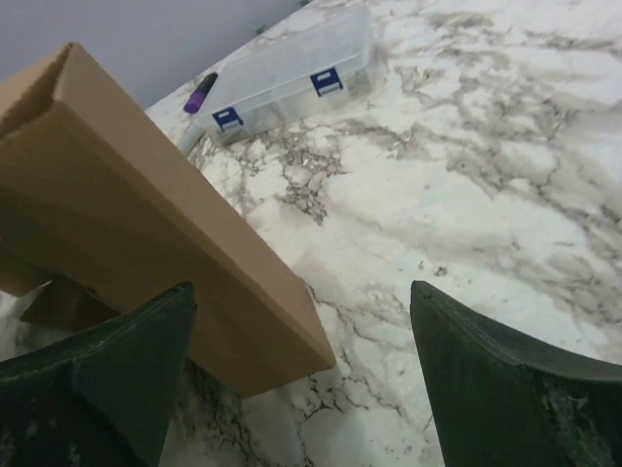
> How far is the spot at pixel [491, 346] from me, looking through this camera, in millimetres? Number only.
82
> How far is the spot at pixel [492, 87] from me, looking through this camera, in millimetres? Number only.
324
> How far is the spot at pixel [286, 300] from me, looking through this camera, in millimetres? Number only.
203
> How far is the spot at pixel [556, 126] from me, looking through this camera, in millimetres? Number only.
264
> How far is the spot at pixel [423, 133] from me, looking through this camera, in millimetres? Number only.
322
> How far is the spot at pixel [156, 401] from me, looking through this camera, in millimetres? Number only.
111
